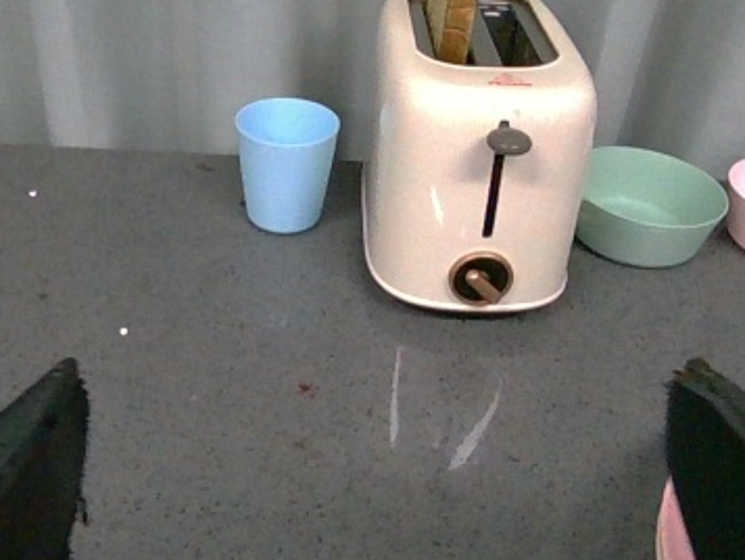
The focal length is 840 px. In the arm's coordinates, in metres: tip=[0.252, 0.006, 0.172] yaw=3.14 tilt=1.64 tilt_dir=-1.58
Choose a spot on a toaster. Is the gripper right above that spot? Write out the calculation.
Toaster: pixel (481, 141)
Where the gripper would land: below the picture
Error right in the picture ≈ 0.102 m
Error up in the picture ≈ 0.368 m
Picture right, in the arm's axes = (cos(yaw), sin(yaw)) = (cos(3.14), sin(3.14)) = (-1.000, 0.002)
Picture up, in the arm's axes = (-sin(yaw), cos(yaw)) = (-0.002, -1.000)
Move = error right * picture right + error up * picture up = 0.102 * (-1.000, 0.002) + 0.368 * (-0.002, -1.000) = (-0.103, -0.368) m
Goal = tip + move = (0.252, 0.006) + (-0.103, -0.368) = (0.149, -0.362) m
Length of the move = sqrt((-0.103)^2 + (-0.368)^2) = 0.382 m
Lined up (within 0.02 m)? 0.382 >= 0.02, so no
